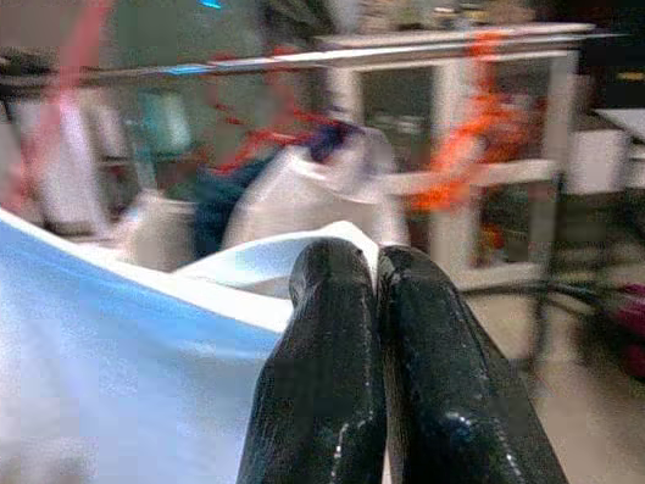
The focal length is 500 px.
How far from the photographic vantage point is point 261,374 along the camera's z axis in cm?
6.7

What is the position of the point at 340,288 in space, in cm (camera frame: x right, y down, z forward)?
(0.3, 0.7, 7.4)

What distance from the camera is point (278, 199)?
0.577m

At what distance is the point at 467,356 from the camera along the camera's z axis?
63 millimetres

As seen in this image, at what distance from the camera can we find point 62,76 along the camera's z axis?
81.7cm

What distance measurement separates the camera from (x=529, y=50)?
0.761 m

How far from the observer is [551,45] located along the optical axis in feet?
2.500

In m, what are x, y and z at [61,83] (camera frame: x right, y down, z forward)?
(-0.440, -0.267, 0.821)

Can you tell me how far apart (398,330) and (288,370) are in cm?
1.8

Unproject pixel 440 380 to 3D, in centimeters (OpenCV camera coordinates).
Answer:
(1.5, 1.7, 6.1)

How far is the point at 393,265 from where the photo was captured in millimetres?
85

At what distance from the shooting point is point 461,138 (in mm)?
721

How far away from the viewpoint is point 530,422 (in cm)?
6.0

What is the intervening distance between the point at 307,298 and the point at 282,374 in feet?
0.044

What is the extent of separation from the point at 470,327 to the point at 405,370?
11 millimetres
